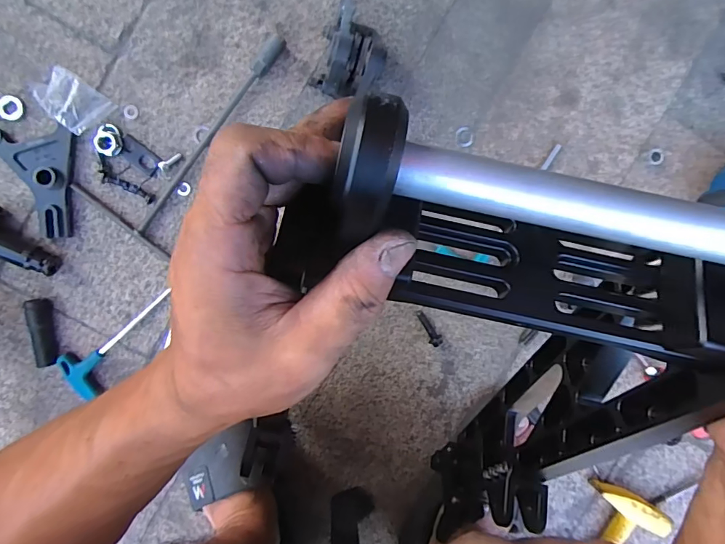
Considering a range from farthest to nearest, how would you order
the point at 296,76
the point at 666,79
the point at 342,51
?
the point at 666,79 > the point at 296,76 > the point at 342,51

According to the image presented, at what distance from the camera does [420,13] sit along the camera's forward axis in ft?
1.641

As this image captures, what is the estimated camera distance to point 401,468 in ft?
1.852

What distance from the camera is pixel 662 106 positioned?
0.550 meters

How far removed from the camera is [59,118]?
44.0cm

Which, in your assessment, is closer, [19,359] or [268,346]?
[268,346]

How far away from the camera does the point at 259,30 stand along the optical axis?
0.478 metres

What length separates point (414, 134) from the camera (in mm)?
511

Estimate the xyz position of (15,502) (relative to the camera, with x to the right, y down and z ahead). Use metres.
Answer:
(-0.162, 0.107, 0.194)

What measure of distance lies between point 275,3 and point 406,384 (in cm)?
48.6

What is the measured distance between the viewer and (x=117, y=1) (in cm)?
45.1

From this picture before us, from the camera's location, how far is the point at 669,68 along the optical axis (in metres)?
0.543

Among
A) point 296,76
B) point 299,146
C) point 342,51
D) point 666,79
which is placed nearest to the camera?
point 299,146

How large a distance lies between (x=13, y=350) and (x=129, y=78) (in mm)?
344

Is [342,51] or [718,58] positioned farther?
[718,58]

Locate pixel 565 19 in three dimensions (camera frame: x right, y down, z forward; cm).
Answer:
(24.5, -30.9, 52.3)

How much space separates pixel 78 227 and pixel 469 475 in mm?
517

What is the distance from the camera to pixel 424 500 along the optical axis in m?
0.576

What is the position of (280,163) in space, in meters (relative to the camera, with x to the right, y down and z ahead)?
(-0.027, -0.035, 0.134)

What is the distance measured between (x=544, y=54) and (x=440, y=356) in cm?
39.4

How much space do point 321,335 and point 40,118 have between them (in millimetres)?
502

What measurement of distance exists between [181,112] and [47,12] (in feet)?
0.576

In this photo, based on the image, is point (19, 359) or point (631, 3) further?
point (631, 3)
